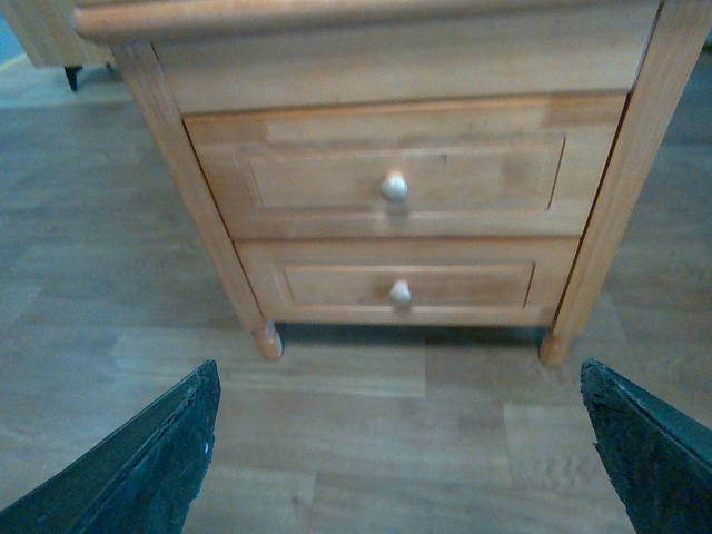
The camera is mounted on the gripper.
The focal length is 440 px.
TCP to the drawer near [453, 280] along tool axis (millimetres): 363
the drawer near [453, 280] lateral position vs fingertips (millimetres; use signs: + is right): 102
